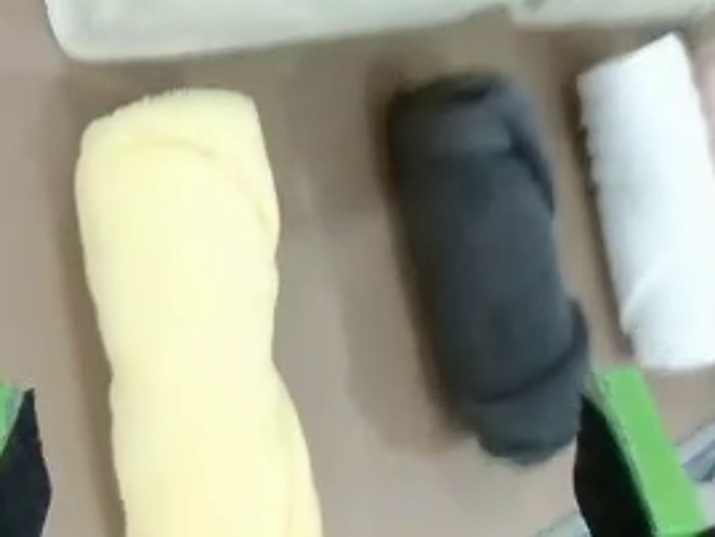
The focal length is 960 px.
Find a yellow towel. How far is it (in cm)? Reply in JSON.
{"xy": [192, 381], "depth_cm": 35.6}
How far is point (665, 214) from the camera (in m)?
0.578
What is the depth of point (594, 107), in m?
0.607
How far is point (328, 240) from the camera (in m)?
0.486
